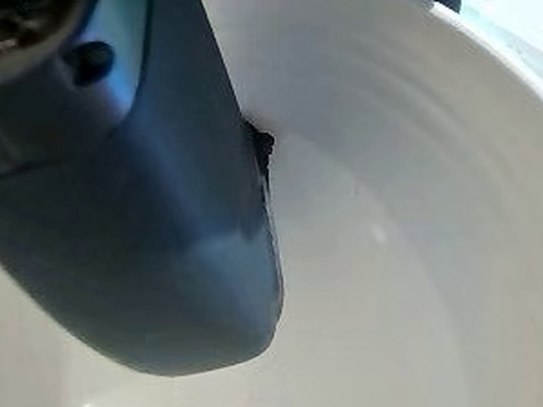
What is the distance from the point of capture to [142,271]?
7.2 cm

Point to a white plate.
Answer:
(438,313)

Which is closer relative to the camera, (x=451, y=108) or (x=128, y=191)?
(x=128, y=191)

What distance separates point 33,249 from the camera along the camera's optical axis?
0.224 ft

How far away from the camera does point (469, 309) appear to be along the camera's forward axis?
125 millimetres

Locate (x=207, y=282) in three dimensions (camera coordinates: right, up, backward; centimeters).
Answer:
(-0.9, -1.1, -7.8)

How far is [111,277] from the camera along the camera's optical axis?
73mm

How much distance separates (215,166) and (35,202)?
2.1 cm

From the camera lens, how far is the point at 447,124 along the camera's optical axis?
10.8 cm

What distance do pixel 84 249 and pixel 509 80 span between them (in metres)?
0.08

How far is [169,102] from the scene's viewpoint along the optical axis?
5.9 cm

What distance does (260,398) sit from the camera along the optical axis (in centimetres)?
14.5

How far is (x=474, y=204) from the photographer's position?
114 mm

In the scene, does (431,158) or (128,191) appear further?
(431,158)

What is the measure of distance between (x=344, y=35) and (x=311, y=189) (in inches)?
1.52

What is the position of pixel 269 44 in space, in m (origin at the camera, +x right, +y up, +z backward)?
(0.000, 0.033, -0.110)

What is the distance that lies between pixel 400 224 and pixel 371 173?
1.4 centimetres
